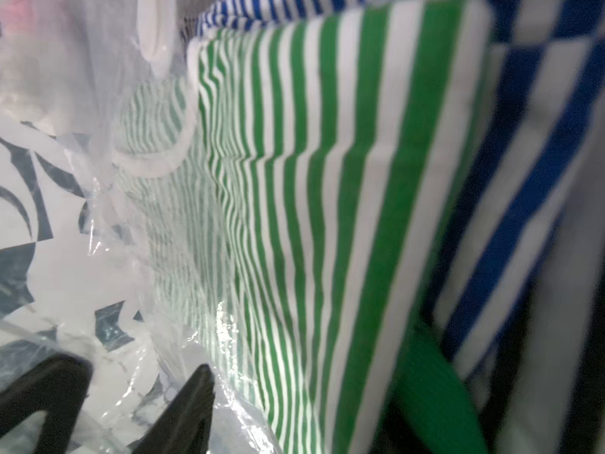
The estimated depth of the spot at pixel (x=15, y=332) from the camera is 17.8 in.
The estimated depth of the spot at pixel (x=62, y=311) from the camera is 19.5 in.
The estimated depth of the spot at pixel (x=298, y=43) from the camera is 2.4 in.
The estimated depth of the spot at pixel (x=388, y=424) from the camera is 2.7 in.
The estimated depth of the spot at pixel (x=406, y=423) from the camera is 2.7 in.
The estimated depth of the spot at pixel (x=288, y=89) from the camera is 2.6 in.
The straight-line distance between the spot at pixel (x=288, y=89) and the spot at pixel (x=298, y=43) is 0.4 in.
